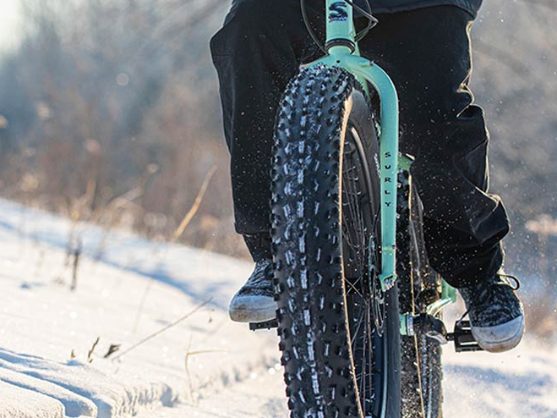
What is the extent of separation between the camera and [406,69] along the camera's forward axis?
17.6 feet

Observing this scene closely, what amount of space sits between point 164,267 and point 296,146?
29.4ft

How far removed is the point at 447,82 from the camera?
5.33m

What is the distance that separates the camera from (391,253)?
4.84 m

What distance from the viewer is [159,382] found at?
6.18 meters

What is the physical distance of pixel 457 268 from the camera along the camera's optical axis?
18.5 ft

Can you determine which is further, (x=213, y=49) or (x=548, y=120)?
(x=548, y=120)

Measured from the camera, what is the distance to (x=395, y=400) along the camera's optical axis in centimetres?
500

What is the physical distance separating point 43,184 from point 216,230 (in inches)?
204

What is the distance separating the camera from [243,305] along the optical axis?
5003 millimetres

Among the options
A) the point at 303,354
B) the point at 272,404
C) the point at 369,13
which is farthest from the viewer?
the point at 272,404

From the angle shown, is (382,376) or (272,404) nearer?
(382,376)

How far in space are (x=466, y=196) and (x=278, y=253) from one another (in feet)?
4.51

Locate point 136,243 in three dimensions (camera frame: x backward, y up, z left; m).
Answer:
(-14.94, -0.23, 0.96)

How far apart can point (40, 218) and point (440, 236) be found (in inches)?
394

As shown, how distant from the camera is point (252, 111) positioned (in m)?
5.18

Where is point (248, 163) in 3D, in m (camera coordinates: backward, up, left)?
(-5.22, 0.11, 0.07)

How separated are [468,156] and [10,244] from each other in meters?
6.92

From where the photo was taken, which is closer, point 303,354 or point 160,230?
point 303,354

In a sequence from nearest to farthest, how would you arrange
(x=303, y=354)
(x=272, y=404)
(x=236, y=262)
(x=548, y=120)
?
(x=303, y=354), (x=272, y=404), (x=236, y=262), (x=548, y=120)

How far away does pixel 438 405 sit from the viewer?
6.06 meters

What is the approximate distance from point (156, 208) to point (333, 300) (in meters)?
19.3

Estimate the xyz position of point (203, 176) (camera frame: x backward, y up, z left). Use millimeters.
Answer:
(-27911, 413, 954)
